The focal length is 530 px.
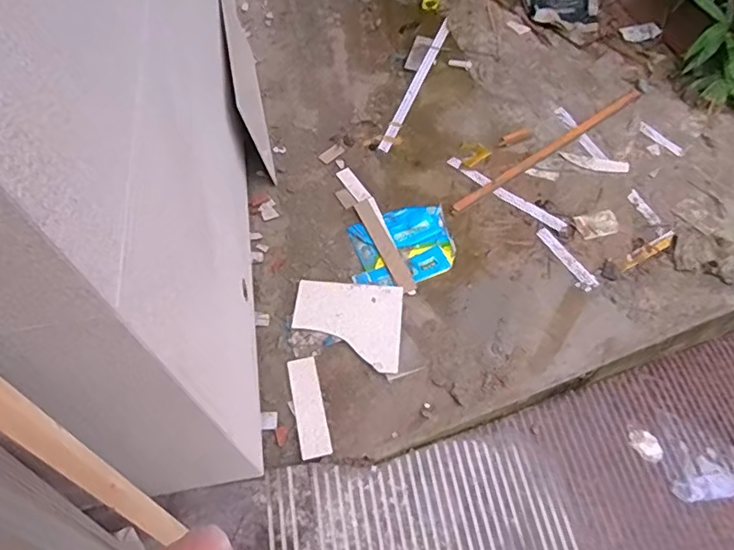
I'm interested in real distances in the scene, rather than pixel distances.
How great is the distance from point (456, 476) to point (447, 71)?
1.657 metres

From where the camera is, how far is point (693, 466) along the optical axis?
5.327 ft

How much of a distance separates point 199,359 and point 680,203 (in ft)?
5.676

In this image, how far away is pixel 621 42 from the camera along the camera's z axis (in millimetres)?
2334

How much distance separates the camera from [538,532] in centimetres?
140.7

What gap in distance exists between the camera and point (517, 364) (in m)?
1.578

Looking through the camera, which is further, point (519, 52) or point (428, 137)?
point (519, 52)

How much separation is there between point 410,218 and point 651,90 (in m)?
1.181

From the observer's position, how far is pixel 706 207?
6.217 ft

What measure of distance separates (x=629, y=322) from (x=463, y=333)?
0.510m

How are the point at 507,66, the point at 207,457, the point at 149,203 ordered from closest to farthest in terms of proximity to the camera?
the point at 149,203
the point at 207,457
the point at 507,66

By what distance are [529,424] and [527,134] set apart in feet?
3.657

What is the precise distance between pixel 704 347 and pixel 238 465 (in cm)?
164.7

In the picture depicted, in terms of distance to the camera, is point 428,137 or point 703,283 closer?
point 703,283

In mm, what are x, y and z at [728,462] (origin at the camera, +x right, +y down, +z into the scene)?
(1102, 573, 1655)

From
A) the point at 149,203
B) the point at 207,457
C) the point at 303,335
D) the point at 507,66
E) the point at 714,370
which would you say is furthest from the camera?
the point at 507,66

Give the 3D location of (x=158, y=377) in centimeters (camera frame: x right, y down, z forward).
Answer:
(-31.8, 15.7, 80.6)

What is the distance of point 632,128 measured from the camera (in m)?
2.077

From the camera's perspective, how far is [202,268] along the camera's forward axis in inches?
43.96

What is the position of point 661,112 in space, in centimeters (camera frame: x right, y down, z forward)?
(115.8, -64.2, 213.0)

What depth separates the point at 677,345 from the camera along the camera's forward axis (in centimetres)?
185.2

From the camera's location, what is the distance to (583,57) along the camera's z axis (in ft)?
7.494

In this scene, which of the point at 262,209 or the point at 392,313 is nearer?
the point at 392,313
